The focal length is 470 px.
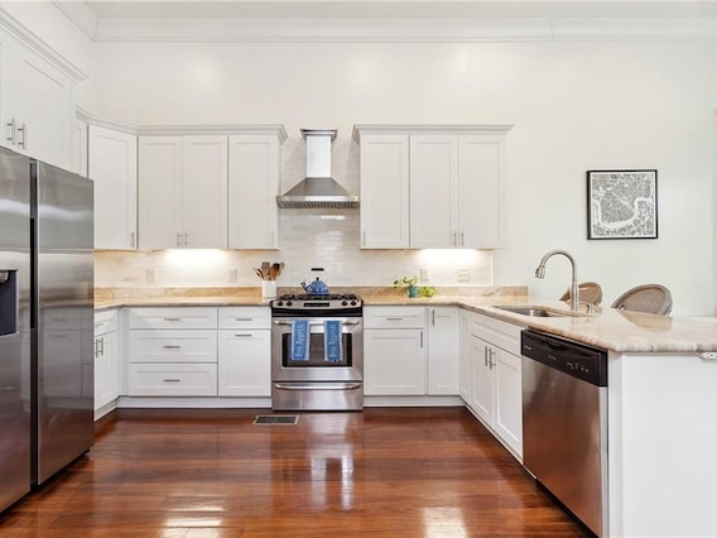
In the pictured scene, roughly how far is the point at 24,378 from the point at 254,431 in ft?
5.11

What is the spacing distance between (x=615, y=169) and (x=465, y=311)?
7.38ft

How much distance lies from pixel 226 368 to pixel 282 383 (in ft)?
1.57

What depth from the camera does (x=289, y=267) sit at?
14.8ft

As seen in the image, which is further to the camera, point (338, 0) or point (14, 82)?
point (338, 0)

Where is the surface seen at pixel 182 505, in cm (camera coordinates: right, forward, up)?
(-87, 228, -117)

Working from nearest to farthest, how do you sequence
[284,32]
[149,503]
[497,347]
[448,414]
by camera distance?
[149,503] < [497,347] < [448,414] < [284,32]

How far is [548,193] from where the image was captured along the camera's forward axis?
465cm

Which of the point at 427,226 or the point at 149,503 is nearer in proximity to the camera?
the point at 149,503

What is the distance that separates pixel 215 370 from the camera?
3829 millimetres

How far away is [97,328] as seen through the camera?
340 cm

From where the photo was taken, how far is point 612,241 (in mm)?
4662

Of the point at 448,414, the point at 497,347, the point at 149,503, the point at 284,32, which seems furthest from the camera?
the point at 284,32

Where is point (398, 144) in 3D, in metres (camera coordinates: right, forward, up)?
(0.35, 4.19, 1.11)

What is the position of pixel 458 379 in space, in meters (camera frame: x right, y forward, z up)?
(0.84, 3.93, -0.92)

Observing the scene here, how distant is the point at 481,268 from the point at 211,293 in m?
2.64

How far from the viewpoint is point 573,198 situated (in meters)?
4.66

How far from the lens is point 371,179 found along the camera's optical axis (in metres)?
4.19

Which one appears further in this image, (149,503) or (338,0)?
(338,0)

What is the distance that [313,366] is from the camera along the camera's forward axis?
3835 millimetres

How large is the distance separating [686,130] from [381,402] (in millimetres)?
3970

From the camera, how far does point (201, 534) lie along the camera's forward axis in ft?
6.67

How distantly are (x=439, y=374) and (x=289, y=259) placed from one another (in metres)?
1.77
